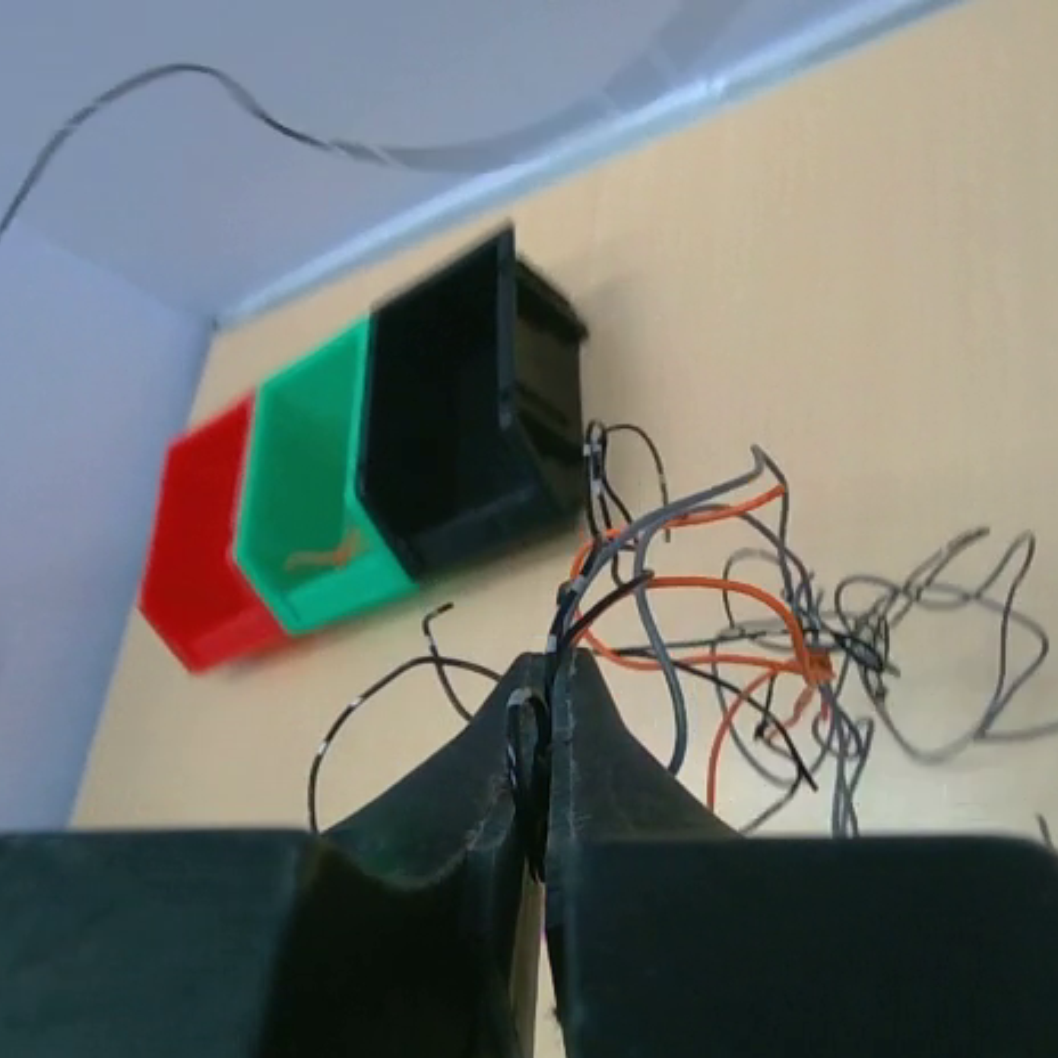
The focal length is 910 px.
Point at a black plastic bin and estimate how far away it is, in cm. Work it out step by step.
Position in the image: (470, 473)
Edges: (471, 251), (471, 559)
Span in pixels = 559 − 251 = 308 px
Actual span ≈ 18.2 cm
Depth = focal length × actual span / span in pixels = 910 × 18.2 / 308 = 53.8 cm
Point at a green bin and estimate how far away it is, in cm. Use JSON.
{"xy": [313, 552], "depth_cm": 61.3}
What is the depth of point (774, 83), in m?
0.53
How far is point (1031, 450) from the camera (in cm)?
36.5
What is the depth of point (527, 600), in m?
0.51
